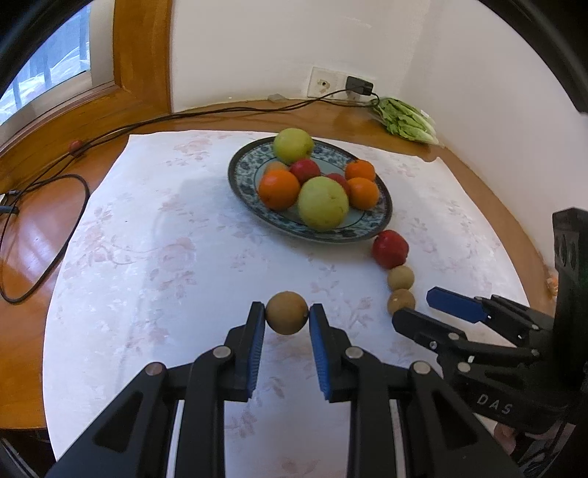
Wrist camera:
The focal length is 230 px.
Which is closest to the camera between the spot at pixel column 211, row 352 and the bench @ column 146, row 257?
The spot at pixel column 211, row 352
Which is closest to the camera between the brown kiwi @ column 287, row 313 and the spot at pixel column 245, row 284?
The brown kiwi @ column 287, row 313
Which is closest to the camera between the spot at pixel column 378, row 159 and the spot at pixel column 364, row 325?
The spot at pixel column 364, row 325
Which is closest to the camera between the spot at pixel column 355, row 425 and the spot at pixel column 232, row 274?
The spot at pixel column 355, row 425
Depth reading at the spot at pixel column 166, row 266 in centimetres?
15.4 centimeters
